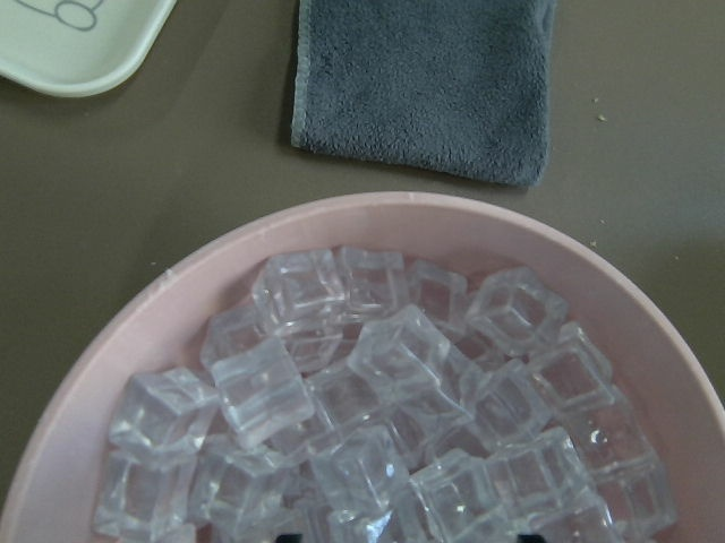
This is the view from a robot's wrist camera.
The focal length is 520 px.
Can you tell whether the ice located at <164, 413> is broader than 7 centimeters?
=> no
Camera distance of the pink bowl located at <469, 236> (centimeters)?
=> 17.5
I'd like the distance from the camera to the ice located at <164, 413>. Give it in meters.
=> 0.163
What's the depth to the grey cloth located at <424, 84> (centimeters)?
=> 25.0
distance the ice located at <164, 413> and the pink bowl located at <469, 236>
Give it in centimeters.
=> 11.3
